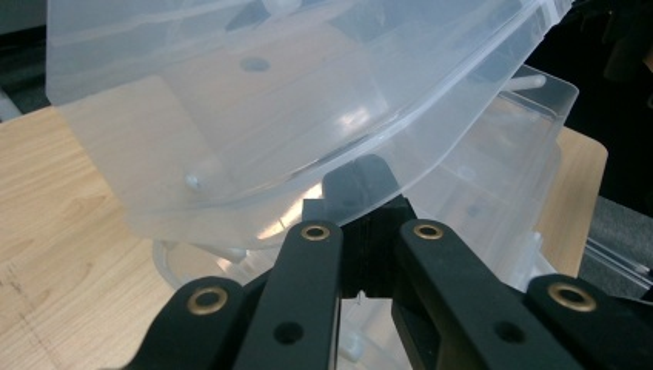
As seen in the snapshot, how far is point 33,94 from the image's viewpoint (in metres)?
1.410

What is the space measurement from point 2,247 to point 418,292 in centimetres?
37.1

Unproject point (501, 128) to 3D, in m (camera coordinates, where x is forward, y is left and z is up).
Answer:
(0.503, -0.264, 0.085)

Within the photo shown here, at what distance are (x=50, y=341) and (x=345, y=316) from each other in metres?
0.222

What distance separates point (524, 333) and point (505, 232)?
0.359m

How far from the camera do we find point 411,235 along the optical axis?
0.077 m

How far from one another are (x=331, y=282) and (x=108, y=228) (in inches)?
12.73

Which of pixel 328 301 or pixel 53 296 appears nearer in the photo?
pixel 328 301

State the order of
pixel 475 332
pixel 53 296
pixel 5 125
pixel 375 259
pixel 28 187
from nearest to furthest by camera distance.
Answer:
pixel 475 332 → pixel 375 259 → pixel 53 296 → pixel 28 187 → pixel 5 125

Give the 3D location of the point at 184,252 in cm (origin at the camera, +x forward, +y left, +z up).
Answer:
(29.9, 12.8, -6.0)

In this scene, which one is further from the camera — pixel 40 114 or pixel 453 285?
pixel 40 114

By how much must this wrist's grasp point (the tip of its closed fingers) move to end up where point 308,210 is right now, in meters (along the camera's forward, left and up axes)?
(-0.015, 0.015, -0.005)

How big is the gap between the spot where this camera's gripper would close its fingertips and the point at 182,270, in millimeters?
234

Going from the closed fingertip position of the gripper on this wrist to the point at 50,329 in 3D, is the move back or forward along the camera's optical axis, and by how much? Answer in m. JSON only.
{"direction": "forward", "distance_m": 0.137}

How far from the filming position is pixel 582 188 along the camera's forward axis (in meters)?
0.433

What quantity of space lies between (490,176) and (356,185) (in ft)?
1.267

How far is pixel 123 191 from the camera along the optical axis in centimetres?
32.4

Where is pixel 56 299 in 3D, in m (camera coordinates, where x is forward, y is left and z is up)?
(0.263, 0.215, -0.091)

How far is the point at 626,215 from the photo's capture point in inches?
51.38

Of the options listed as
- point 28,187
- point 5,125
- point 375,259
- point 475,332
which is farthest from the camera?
point 5,125

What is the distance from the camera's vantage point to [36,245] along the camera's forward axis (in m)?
0.291

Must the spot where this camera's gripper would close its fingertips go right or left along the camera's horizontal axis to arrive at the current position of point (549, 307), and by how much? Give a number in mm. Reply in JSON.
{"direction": "right", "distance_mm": 28}

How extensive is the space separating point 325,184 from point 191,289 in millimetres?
47

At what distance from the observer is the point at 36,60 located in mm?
1573

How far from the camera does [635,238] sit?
1.206 meters

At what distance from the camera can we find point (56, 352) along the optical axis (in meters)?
0.239

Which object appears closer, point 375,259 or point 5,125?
point 375,259
